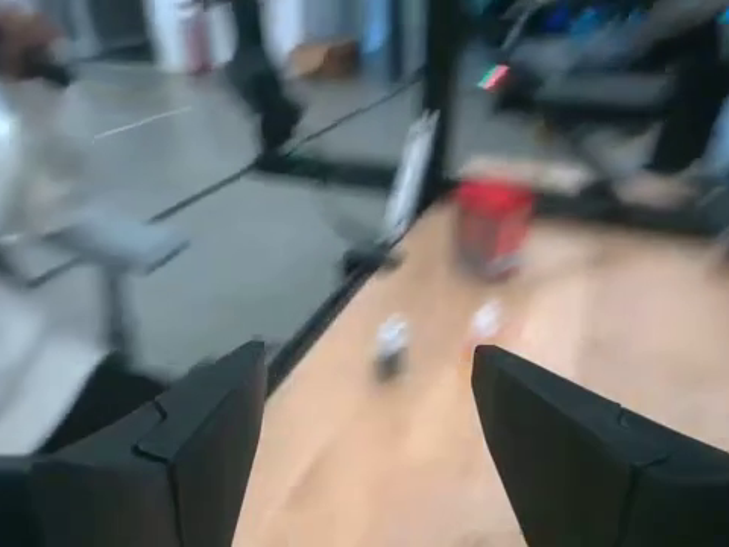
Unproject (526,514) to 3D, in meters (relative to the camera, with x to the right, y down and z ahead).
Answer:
(0.027, 0.040, 0.084)

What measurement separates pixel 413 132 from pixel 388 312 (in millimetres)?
251

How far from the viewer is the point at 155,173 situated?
2927 mm

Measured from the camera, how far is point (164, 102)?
410.1cm

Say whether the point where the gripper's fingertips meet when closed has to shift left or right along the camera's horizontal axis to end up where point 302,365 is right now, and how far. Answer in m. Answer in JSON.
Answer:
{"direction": "left", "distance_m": 0.052}

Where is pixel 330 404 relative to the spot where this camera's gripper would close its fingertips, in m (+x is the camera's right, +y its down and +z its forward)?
(-0.028, 0.074, 0.239)

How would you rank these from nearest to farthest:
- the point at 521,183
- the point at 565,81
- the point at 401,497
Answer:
the point at 401,497, the point at 521,183, the point at 565,81

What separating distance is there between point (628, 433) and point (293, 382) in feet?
1.049

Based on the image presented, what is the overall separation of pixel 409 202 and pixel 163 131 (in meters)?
3.648

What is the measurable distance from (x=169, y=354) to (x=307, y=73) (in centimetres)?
407.3

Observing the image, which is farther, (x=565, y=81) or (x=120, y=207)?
(x=120, y=207)

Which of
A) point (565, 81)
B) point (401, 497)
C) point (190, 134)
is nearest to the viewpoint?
point (401, 497)

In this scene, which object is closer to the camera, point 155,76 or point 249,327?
point 249,327

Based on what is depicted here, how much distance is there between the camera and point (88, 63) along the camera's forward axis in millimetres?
4853

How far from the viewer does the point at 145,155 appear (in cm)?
321.4

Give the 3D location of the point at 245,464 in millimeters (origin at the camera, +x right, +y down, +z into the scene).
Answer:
(-22, 34, 87)

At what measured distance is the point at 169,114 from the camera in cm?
406.7

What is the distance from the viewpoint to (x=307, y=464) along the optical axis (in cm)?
30.6

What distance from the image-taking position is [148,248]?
65.9 centimetres

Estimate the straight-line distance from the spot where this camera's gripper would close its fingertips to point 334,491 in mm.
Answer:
212

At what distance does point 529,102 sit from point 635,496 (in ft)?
3.159

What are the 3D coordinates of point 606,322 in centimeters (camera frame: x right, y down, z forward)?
(20.2, 4.1, 42.4)

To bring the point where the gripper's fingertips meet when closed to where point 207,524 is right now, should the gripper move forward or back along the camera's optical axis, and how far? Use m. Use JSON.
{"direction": "back", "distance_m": 0.040}

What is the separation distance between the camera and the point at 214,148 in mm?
3306

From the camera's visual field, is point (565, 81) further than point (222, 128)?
No

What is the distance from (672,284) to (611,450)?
48.1 centimetres

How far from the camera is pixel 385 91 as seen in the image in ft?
14.588
